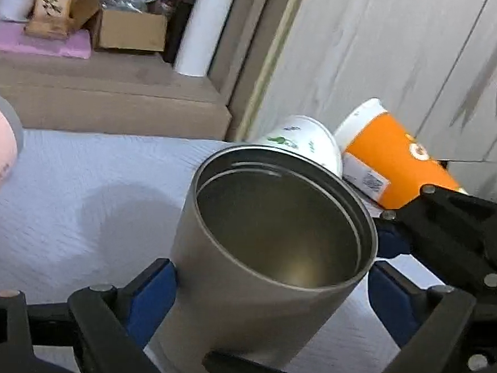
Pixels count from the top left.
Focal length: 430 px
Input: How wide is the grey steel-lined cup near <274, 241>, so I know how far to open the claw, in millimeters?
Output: 63 millimeters
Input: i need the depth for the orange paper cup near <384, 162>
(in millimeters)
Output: 384 millimeters
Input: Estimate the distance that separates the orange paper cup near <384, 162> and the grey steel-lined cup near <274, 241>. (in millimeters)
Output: 230 millimeters
